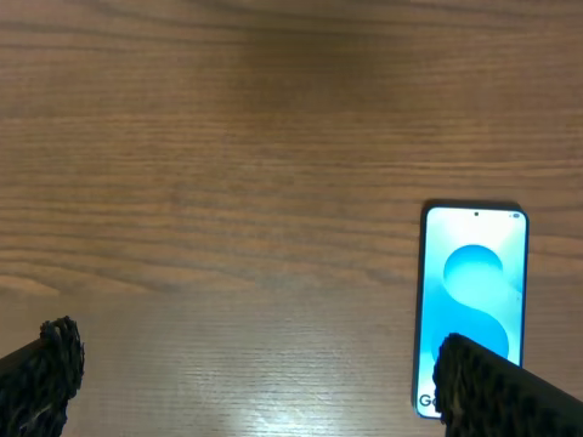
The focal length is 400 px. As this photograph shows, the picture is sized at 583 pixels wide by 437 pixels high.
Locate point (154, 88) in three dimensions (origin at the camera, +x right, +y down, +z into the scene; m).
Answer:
(-0.110, -0.104, 0.307)

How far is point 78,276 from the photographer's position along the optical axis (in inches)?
11.84

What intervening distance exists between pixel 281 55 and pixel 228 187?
112 millimetres

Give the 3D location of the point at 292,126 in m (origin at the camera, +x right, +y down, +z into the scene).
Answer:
(0.000, -0.072, 0.310)

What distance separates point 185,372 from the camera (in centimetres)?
30.2

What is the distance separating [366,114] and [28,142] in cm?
27.2

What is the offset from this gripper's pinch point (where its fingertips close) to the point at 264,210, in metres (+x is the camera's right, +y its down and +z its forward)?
(-0.013, -0.040, 0.213)

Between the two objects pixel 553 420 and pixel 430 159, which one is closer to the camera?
pixel 553 420

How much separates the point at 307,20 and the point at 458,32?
117 mm

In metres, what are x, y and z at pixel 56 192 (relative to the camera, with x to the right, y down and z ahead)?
(-0.190, -0.021, 0.302)

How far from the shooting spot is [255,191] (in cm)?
30.7

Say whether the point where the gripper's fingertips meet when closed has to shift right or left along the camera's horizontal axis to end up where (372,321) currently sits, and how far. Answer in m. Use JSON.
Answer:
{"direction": "right", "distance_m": 0.070}

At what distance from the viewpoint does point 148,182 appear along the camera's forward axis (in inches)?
12.00

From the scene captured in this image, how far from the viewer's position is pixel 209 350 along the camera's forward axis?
0.303 meters

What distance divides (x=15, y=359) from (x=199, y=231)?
0.763ft

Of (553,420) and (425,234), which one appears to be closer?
(553,420)

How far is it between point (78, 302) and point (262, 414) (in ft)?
0.559

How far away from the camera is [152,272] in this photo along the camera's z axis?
11.93 inches

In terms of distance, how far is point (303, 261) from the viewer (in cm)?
30.7

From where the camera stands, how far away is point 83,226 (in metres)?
0.302

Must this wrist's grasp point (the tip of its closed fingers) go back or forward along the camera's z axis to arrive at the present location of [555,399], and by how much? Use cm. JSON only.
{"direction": "back", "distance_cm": 2.6}

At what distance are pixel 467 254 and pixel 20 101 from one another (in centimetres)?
37.2

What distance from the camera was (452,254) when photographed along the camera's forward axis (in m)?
0.302

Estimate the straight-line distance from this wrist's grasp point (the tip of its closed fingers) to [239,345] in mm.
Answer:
221
